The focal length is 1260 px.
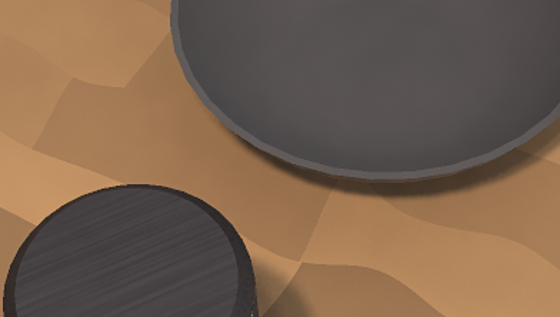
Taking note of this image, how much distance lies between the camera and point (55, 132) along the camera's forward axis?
50.2cm

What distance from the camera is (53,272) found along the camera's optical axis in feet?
1.062

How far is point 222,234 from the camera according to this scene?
0.328 metres

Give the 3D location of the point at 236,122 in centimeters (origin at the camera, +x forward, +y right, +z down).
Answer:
(46.3, -1.6, -1.3)

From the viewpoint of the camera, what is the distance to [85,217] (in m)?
0.333

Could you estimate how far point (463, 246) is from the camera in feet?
1.526

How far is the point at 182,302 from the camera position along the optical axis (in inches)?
12.50

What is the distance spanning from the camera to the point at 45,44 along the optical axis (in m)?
0.528

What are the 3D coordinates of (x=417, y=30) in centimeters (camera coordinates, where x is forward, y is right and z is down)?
(51.9, 5.6, -5.2)

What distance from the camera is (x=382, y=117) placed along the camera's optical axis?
0.495 m

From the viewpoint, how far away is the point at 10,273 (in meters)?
0.327
